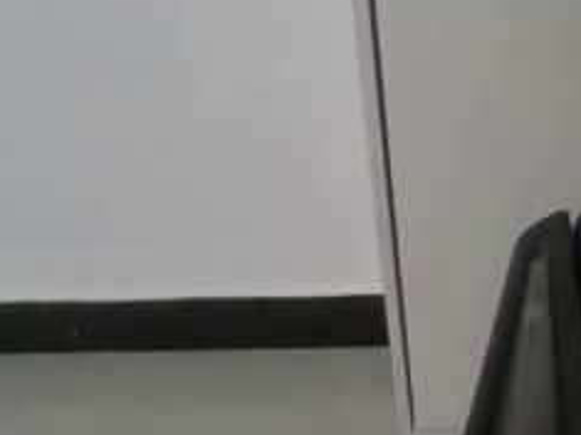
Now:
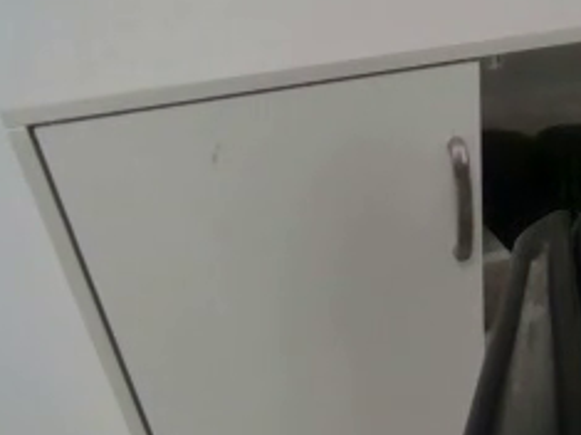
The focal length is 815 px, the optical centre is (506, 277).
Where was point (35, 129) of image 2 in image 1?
out of view
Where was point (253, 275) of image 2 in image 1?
out of view
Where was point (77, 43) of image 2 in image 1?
out of view
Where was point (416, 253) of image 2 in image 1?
out of view
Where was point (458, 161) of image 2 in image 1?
out of view
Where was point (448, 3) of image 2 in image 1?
out of view
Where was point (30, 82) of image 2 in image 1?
out of view
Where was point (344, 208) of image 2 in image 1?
out of view
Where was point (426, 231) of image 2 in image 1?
out of view
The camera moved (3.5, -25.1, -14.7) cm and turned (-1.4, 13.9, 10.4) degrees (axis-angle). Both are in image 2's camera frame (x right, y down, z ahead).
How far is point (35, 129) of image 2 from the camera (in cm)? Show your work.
In image 1: out of view, so can't triangulate
Depth: about 36.9 cm
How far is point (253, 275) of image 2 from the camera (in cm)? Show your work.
In image 1: out of view, so can't triangulate
Depth: about 45.9 cm
